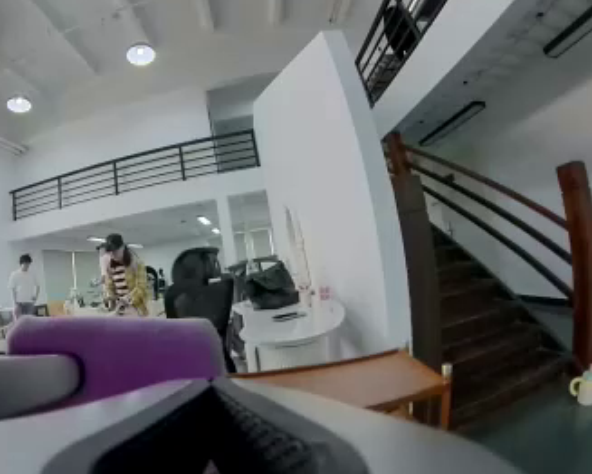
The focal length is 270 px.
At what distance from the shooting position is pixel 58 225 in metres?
4.172

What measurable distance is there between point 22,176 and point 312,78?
6.652 meters

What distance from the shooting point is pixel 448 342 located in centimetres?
180.0

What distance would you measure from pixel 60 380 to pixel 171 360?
0.062 meters

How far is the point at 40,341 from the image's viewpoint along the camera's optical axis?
9.8 cm

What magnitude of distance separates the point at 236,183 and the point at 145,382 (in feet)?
16.650

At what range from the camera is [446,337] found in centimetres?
180.0

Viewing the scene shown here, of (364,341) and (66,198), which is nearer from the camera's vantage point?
(364,341)

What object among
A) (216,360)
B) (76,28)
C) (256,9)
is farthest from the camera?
(256,9)

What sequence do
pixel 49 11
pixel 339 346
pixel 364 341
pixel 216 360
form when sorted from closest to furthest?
1. pixel 216 360
2. pixel 364 341
3. pixel 339 346
4. pixel 49 11

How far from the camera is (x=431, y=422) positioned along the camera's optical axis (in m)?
1.076

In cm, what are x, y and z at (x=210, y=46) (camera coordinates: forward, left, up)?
(490.9, 154.6, 408.9)

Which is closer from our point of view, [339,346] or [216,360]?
[216,360]

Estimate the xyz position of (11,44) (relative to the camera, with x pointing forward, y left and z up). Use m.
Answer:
(2.552, 4.810, 3.761)

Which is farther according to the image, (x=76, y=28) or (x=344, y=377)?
(x=76, y=28)

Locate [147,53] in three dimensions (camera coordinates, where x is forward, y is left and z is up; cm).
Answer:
(377.5, 238.3, 332.9)

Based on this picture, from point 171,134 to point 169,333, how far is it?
563.4 centimetres

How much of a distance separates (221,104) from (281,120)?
352.3 cm

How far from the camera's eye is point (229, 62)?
4998 mm

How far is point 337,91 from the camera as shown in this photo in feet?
3.938

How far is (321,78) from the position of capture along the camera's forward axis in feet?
4.410

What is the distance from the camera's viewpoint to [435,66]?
232.3 cm

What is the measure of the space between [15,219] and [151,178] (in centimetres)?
352.7
